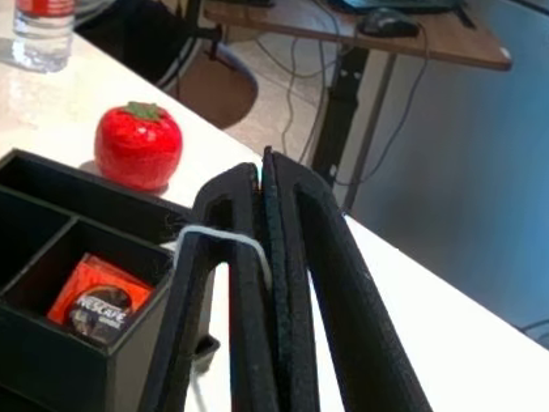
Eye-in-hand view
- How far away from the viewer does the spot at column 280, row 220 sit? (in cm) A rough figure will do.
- about 11 cm
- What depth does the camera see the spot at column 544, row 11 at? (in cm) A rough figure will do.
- about 165 cm
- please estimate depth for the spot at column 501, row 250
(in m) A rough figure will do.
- about 1.82 m
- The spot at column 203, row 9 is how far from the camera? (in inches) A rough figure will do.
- about 53 in
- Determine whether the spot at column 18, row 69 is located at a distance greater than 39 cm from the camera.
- yes
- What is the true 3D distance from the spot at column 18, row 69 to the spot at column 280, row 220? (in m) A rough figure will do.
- about 0.84 m
